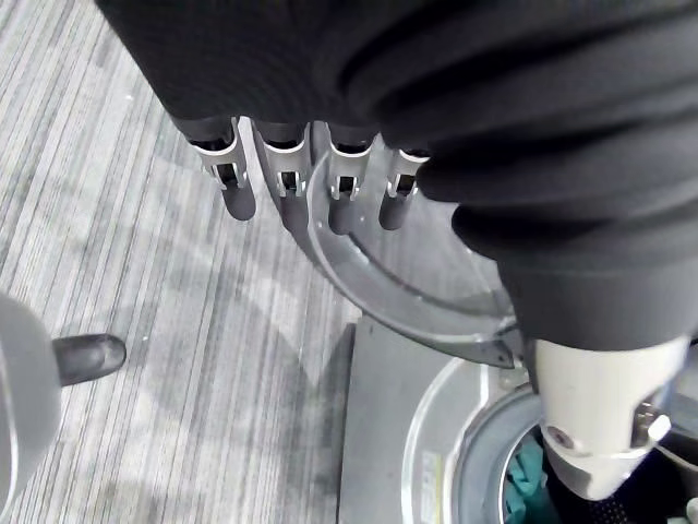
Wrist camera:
Which is farther from the spot the photo was taken from, the point at (602, 328) or the point at (485, 474)?
the point at (485, 474)

The point at (4, 121) from the point at (485, 474), distance? A rough figure will do. Spell it out.
eight hundred seventy-six millimetres

Estimate how far from the lens the point at (110, 418) is. A rough figure will do. Spell it out.
four hundred eighty-five millimetres

Compute the depth of the point at (4, 121) in camera coordinates. A rough figure will do. Spell it out.
four hundred ninety-eight millimetres

Give me the depth of the point at (195, 212). A rough figure will do. Spell it out.
six hundred ten millimetres

Given 100 millimetres, is the point at (578, 145) nearer the camera than that? Reply YES or NO.
YES

